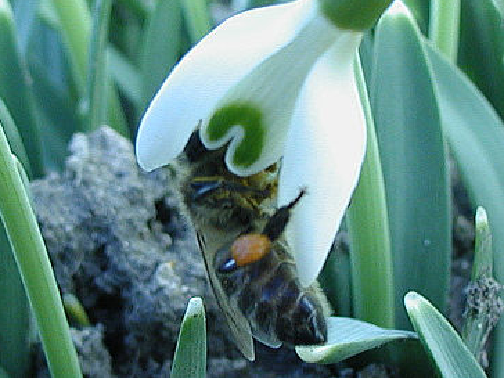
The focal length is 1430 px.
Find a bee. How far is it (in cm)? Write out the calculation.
Pixel: (248, 252)
Edge pixels: (195, 130), (292, 344)
Span in the image = √((292 - 195)² + (344 - 130)²) = 235 px
Real span ≈ 1.4 cm
Distance from the camera = focal length × real span / span in the image = 1430 × 1.4 / 235 = 8.5 cm
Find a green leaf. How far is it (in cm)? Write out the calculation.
Pixel: (411, 161)
Edge pixels: (395, 6), (409, 327)
Span in the image = √((409 - 395)² + (327 - 6)²) = 321 px
Real span ≈ 2.3 cm
Distance from the camera = focal length × real span / span in the image = 1430 × 2.3 / 321 = 10.2 cm
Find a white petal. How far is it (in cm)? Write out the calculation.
Pixel: (323, 158)
Edge pixels: (303, 283), (345, 36)
Span in the image = √((345 - 303)² + (283 - 36)²) = 251 px
Real span ≈ 1.3 cm
Distance from the camera = focal length × real span / span in the image = 1430 × 1.3 / 251 = 7.4 cm
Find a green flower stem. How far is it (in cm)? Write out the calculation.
Pixel: (370, 230)
Edge pixels: (359, 61), (375, 324)
Span in the image = √((375 - 359)² + (324 - 61)²) = 263 px
Real span ≈ 1.8 cm
Distance from the camera = focal length × real span / span in the image = 1430 × 1.8 / 263 = 9.8 cm
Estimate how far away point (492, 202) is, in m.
0.111
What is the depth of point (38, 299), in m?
0.090
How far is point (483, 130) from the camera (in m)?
0.115
